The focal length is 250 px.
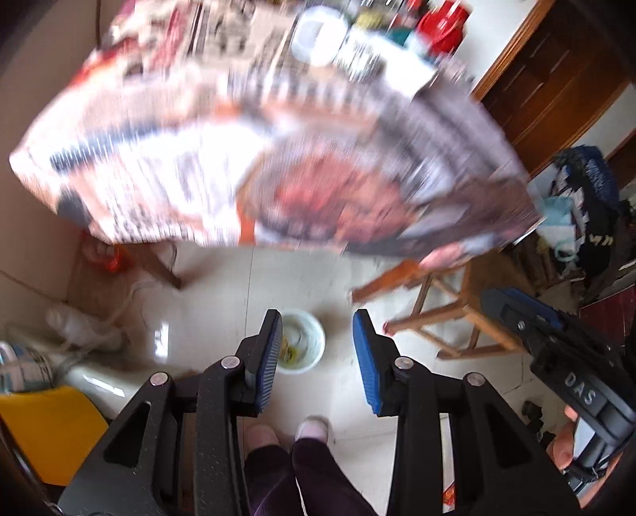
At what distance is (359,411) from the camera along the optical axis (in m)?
0.754

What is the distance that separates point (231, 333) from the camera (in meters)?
0.761

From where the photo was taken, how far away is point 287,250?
0.919m

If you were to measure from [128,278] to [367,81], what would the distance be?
959 mm

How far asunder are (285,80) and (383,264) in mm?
883

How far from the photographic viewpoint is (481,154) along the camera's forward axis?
0.802ft

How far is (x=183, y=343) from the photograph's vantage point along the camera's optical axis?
70.2cm

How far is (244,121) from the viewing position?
0.166 m

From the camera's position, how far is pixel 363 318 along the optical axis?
0.353 ft

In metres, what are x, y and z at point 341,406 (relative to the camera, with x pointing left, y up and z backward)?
(-0.082, -0.535, -0.749)

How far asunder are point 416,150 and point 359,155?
0.066 meters

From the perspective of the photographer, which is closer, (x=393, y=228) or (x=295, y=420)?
(x=393, y=228)

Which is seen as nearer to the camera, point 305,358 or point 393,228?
point 393,228

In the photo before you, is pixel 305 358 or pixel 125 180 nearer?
pixel 125 180

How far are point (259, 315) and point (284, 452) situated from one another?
1.561ft

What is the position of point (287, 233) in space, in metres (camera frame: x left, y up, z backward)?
(0.037, 0.028, -0.296)

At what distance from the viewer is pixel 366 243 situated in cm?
32.5

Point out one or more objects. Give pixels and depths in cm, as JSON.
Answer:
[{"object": "white waste bin", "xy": [302, 343], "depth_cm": 79.1}, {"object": "tiled floor", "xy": [223, 286], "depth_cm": 81.2}]
